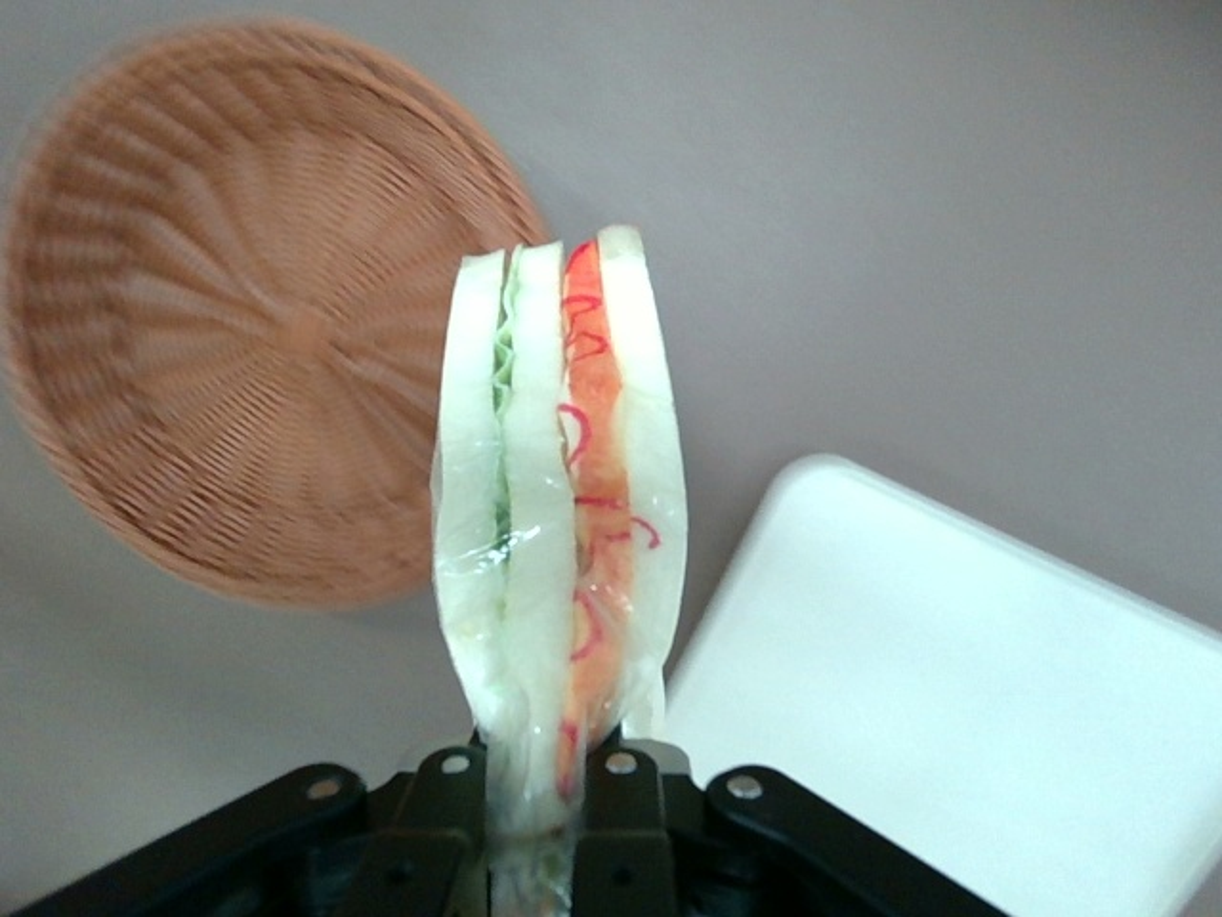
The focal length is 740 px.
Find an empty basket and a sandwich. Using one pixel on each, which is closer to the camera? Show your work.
Empty basket: pixel (230, 304), depth ≈ 41.7 cm
Sandwich: pixel (556, 514), depth ≈ 13.5 cm
Comparison: 13.5 < 41.7
Closer: sandwich
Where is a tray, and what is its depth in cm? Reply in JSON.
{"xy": [955, 709], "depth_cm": 47.4}
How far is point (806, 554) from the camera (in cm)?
45.2
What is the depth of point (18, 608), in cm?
46.7
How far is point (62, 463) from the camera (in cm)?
39.8
